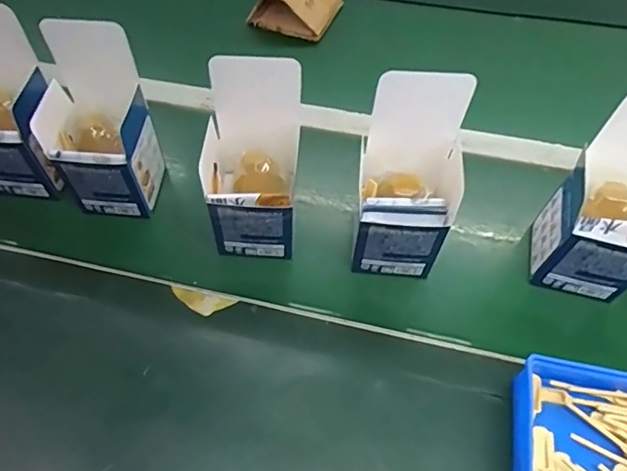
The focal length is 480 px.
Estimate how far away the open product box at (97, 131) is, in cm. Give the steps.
Endpoints: (62, 18), (122, 217)
True span ≈ 21.7 cm
Span in the image = sqrt((122 - 62)^2 + (217 - 18)^2) = 208 px
Depth = focal length * true span / span in the image = 480 * 21.7 / 208 = 50.1 cm
